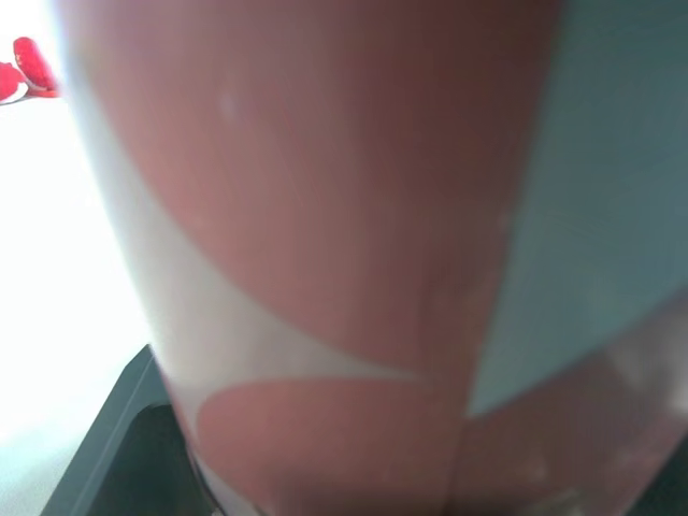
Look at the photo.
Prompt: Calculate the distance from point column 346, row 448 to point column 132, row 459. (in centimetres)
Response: 3.2

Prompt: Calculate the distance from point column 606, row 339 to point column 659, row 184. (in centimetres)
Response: 2.8

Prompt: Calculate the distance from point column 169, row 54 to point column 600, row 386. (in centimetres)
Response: 7.1

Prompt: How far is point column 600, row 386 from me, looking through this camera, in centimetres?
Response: 6.3

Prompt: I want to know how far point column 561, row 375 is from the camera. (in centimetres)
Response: 5.9

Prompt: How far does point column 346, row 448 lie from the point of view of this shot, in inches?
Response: 2.3

